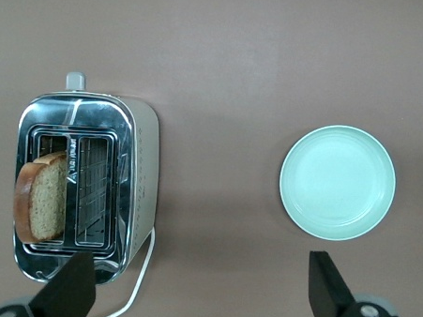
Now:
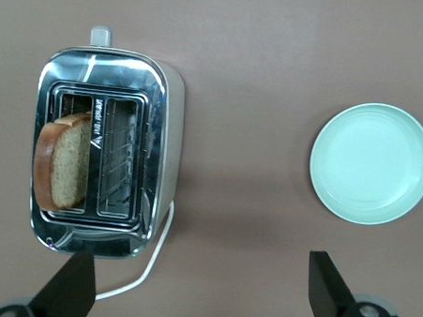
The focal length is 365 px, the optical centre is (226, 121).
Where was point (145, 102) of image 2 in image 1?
[115, 139]
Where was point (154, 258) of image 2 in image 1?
[138, 284]
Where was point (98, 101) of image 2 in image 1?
[73, 141]
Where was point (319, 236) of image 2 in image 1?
[294, 254]
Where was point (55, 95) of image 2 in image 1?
[34, 137]
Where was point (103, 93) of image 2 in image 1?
[77, 133]
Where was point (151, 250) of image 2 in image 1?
[135, 277]
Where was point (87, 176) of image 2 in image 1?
[65, 209]
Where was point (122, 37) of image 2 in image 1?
[99, 79]
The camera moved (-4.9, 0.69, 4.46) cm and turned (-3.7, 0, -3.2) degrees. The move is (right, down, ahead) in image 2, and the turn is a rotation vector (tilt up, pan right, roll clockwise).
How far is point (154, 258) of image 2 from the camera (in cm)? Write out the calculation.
Same point in image 1: (138, 284)
Lens distortion: small
Without the rotation = (138, 284) rotated by (3.7, 0, 3.2) degrees = (132, 252)
Disparity in x = 132 - 154 = -22 px
Pixels from centre = 132 - 226 = -94 px
Depth = (focal length × move right - pixels from centre × move ahead) / disparity = (365 × (-4.9) - (-94) × 4.46) / (-22) = (-1788.5 - (-419.24)) / (-22) = -1369.26 / (-22) = 62.2 cm
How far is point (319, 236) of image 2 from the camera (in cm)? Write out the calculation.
Same point in image 1: (294, 254)
Lens distortion: small
Without the rotation = (294, 254) rotated by (3.7, 0, 3.2) degrees = (286, 231)
Disparity in x = 286 - 319 = -33 px
Pixels from centre = 286 - 226 = 60 px
Depth = (focal length × move right - pixels from centre × move ahead) / disparity = (365 × (-4.9) - 60 × 4.46) / (-33) = (-1788.5 - 267.6) / (-33) = -2056.1 / (-33) = 62.3 cm
